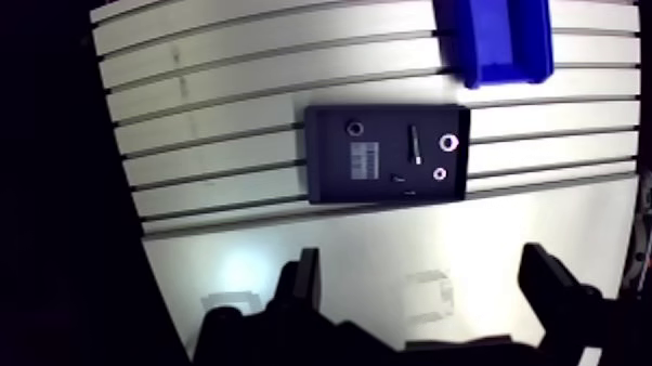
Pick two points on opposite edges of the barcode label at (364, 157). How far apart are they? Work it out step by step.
True size ~ 4.8 cm
Opposite edges: (364, 143), (364, 179)
Apparent size = 179 - 143 = 36 px
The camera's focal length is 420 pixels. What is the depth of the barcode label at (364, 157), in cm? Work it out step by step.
Depth = focal length * true size / apparent size = 420 * 4.8 / 36 = 56.0 cm
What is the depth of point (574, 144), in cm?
54.9
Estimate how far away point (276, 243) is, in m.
0.584
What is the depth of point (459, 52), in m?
0.486
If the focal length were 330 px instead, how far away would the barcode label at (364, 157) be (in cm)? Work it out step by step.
Depth = focal length * true size / apparent size = 330 * 4.8 / 36 = 44.0 cm
